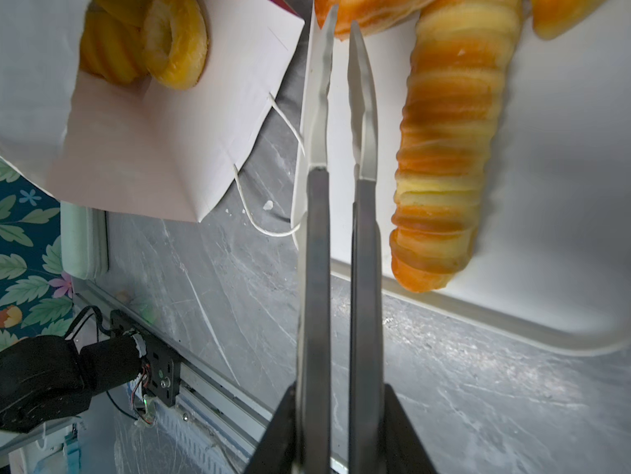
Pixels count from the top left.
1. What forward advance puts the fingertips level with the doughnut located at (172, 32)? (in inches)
About 11.1 inches, forward only.
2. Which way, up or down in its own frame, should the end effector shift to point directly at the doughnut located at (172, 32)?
Shift up.
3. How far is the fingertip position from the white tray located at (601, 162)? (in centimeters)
Roughly 16.4 centimeters.
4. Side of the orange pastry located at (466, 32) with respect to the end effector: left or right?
Right, I think.
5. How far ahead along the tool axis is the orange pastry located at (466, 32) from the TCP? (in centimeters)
Something like 10.6 centimeters.
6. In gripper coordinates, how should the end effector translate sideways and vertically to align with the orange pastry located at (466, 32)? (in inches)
It's 2.6 inches right and 4.4 inches up.
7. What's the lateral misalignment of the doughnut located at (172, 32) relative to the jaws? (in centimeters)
Estimate: 16.5 centimeters left.
